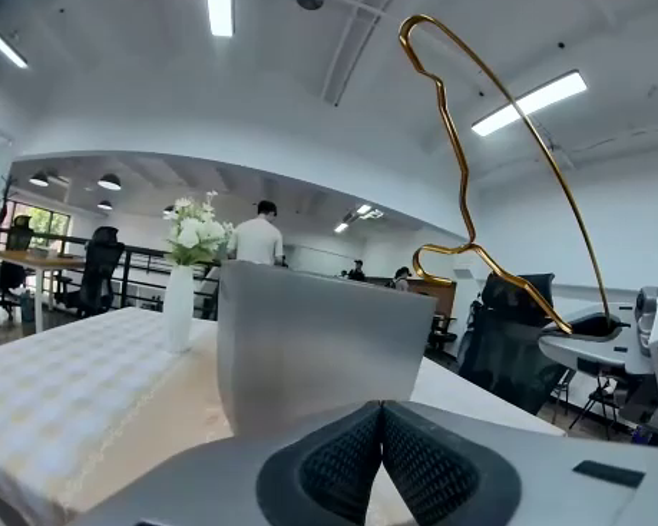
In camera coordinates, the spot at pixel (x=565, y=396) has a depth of 131.8 cm.
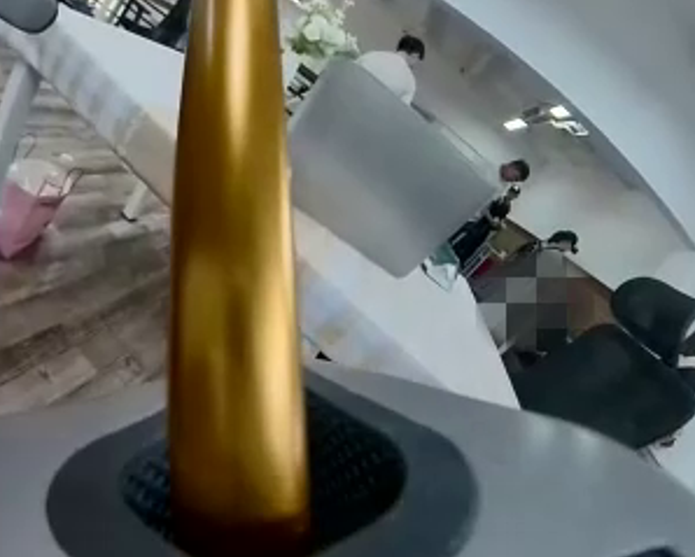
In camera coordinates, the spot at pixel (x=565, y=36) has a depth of 225.7 cm.
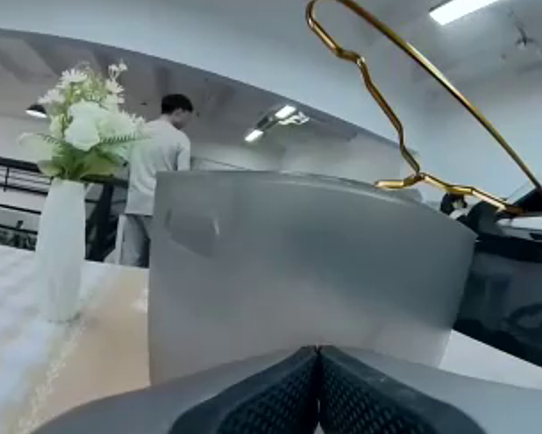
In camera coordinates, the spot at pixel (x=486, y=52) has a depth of 218.8 cm.
